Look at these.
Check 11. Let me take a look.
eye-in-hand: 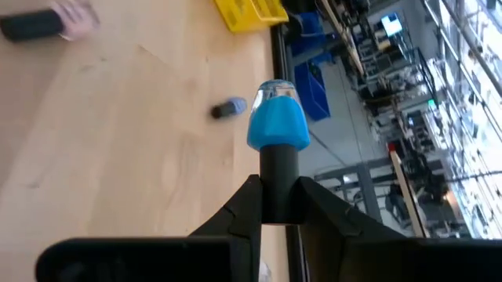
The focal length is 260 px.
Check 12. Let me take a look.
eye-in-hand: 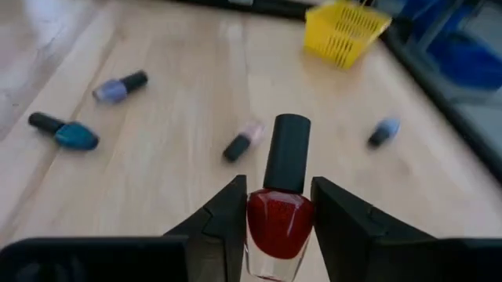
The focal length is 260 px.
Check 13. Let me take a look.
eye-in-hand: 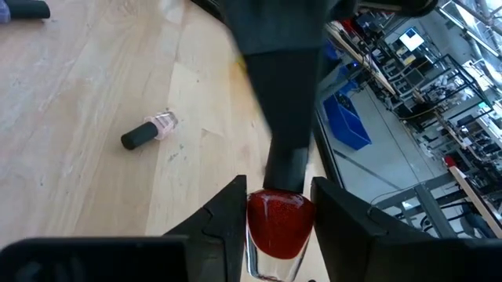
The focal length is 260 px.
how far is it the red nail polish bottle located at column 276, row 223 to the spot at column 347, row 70 ~3.09m
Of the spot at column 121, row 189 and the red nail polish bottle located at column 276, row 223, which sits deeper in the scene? The spot at column 121, row 189
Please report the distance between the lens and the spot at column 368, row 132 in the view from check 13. ~3.91m
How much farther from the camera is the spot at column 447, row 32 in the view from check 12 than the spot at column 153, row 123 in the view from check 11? 2.40m
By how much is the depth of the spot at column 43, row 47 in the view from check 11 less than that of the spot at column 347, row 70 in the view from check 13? 2.69m
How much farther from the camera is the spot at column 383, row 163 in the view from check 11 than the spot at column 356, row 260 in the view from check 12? 2.33m
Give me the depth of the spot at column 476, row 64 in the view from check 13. ~4.25m
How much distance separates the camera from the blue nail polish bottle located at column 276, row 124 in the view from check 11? ~0.10m
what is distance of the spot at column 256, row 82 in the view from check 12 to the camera ~0.36m
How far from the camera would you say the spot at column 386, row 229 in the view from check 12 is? ~0.06m
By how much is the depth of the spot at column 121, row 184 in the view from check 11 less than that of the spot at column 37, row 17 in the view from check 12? 0.18m
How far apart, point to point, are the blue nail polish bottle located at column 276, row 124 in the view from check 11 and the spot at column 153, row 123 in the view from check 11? ~0.16m
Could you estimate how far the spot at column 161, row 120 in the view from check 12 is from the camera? ~0.27m
